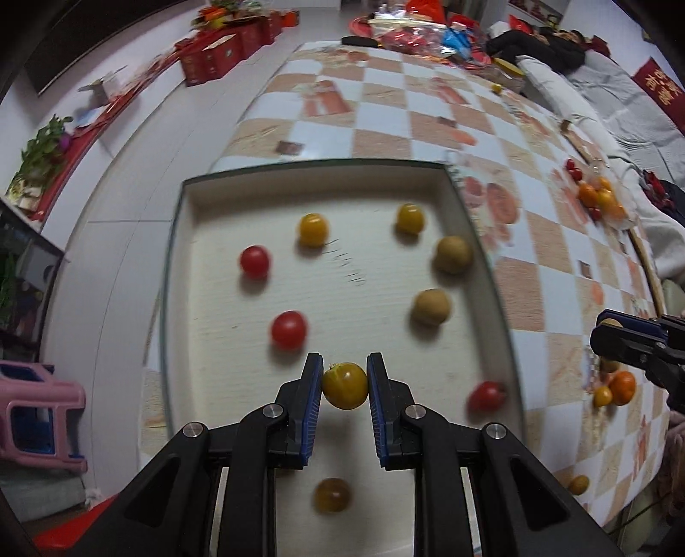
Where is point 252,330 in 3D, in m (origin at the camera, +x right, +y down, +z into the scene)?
(-0.059, 0.024, 0.161)

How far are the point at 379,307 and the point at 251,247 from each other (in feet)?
0.30

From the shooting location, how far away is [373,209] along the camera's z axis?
201 millimetres

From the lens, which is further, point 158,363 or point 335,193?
point 335,193

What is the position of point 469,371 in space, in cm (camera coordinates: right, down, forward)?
(8.7, 5.6, 16.6)

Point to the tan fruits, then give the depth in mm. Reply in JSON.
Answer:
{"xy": [431, 306], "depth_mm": 157}

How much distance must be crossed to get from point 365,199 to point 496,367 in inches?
6.35

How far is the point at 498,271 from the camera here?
0.652ft

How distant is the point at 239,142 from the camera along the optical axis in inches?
8.70

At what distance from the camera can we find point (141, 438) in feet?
0.42

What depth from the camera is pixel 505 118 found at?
298 mm

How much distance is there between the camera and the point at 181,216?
15.6cm

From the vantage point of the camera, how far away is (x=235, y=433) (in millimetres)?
72

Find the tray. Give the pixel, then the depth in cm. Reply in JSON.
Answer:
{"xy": [492, 274], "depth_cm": 15.7}

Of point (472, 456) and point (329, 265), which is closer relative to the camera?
point (472, 456)

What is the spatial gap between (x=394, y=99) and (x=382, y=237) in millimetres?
232

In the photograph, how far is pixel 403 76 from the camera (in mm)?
309

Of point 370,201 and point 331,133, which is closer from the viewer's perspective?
point 370,201

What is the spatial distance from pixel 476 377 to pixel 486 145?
0.28 m

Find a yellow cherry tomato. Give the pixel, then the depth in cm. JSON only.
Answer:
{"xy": [344, 384], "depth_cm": 11.0}
